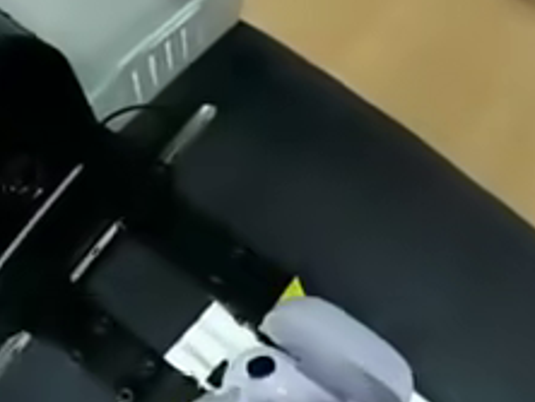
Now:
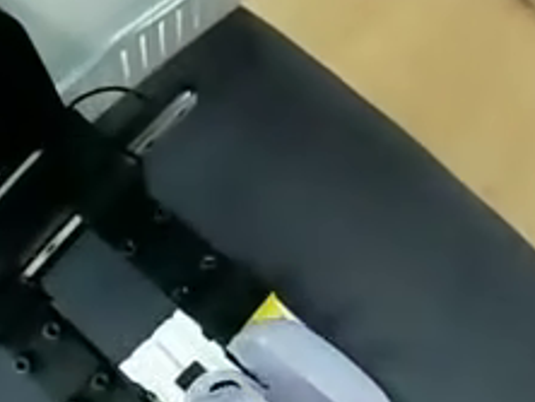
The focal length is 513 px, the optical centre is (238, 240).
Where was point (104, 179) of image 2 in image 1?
[141, 187]
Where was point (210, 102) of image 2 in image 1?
[227, 112]
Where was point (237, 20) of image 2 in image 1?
[239, 34]
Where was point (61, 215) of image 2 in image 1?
[103, 222]
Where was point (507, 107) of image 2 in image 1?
[508, 98]
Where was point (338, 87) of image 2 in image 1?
[342, 92]
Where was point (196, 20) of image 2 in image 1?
[200, 37]
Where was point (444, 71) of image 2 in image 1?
[443, 67]
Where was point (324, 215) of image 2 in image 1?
[337, 215]
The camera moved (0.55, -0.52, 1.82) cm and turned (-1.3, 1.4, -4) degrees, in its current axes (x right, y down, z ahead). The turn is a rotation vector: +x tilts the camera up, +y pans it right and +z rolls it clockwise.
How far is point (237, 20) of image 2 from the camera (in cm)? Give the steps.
Same point in image 1: (239, 34)
Lens distortion: too large to triangulate
Depth by eye ≈ 44.6 cm
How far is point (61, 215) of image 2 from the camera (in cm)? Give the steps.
Same point in image 1: (103, 222)
Lens distortion: too large to triangulate
Depth by eye ≈ 14.0 cm
